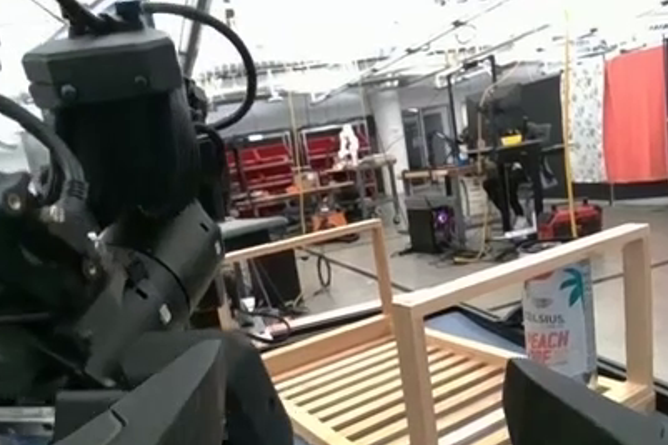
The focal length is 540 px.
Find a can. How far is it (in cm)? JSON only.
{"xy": [557, 295], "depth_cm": 43.3}
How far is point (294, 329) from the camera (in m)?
0.871
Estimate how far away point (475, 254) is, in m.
5.036
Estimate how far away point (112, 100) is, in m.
0.206
